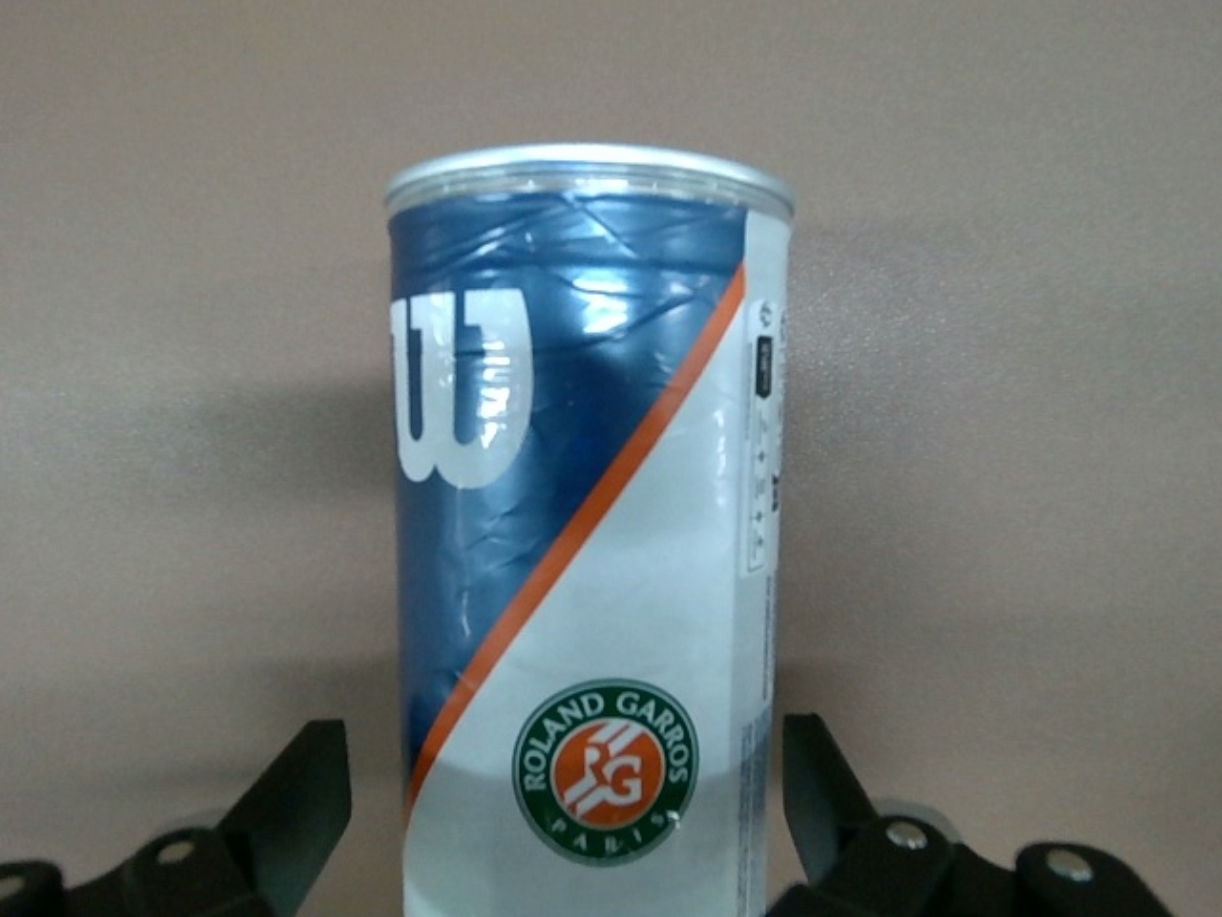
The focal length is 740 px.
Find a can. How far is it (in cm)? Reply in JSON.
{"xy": [587, 291], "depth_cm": 10.8}
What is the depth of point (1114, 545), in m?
0.177
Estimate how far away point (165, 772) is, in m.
0.200
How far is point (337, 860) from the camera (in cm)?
19.9
